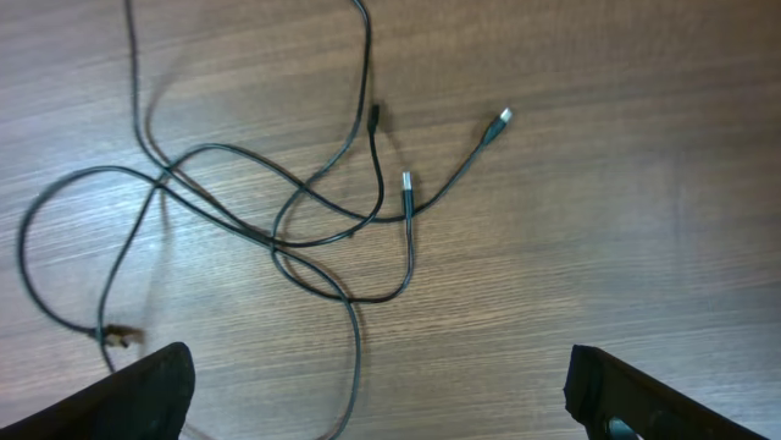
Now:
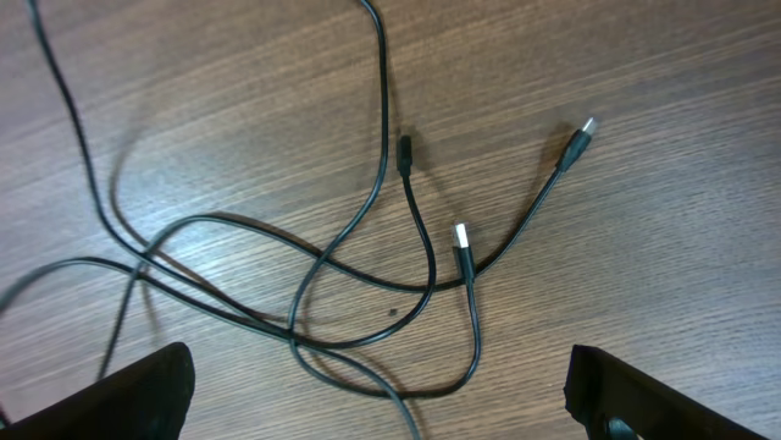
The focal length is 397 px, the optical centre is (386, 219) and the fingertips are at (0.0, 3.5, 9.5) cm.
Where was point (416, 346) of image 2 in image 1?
[364, 263]
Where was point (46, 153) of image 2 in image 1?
[101, 82]
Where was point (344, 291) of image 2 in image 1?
[316, 216]
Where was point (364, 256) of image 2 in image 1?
[334, 190]
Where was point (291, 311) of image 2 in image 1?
[273, 226]
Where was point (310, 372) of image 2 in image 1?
[283, 275]
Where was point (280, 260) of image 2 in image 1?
[270, 187]
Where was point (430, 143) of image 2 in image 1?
[394, 114]
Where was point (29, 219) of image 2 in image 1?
[78, 131]
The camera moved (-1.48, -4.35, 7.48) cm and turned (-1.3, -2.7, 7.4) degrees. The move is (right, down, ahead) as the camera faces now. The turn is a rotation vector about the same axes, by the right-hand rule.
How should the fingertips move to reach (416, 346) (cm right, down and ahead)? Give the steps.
Same point in image 1: (364, 263)
Lens distortion: small
With the camera's turn undone = (364, 263) rotated by (1.3, 2.7, -7.4) degrees = (388, 255)
Parallax in y = 255 - 346 = -91 px
Pixels from centre = 255 - 219 = 36 px
Depth = (focal length * move down - pixels from centre * move ahead) / parallax = (397 * (-4.35) - 36 * 7.48) / (-91) = (-1726.95 - 269.28) / (-91) = -1996.23 / (-91) = 21.9 cm
Right of the camera = (x - centre x) * depth / focal length = (416 - 386) * 21.9 / 397 = 1.7 cm
Down from the camera = (y - centre y) * depth / focal length = (346 - 219) * 21.9 / 397 = 7.0 cm
Offset = (right, down, depth) - fingertips = (1.7, 7.0, 21.9) - (0.0, 3.5, 9.5) = (1.7, 3.5, 12.4) cm
Would closing now pinch that exact spot? no
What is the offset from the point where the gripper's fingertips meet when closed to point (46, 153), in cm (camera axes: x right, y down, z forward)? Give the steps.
Same point in image 1: (101, 82)
Lens distortion: small
With the camera's turn undone = (101, 82) rotated by (1.3, 2.7, -7.4) degrees = (111, 112)
Parallax in x = 111 - 46 = 65 px
Pixels from centre = 111 - 386 = -275 px
Depth = (focal length * move right - pixels from centre * move ahead) / parallax = (397 * (-1.48) - (-275) * 7.48) / 65 = (-587.56 - (-2057)) / 65 = 1469.44 / 65 = 22.6 cm
Right of the camera ~ -19.6 cm
Down from the camera ~ -3.8 cm
Offset = (right, down, depth) - fingertips = (-19.6, -3.8, 22.6) - (0.0, 3.5, 9.5) = (-19.6, -7.3, 13.1) cm
Would closing now pinch that exact spot? no
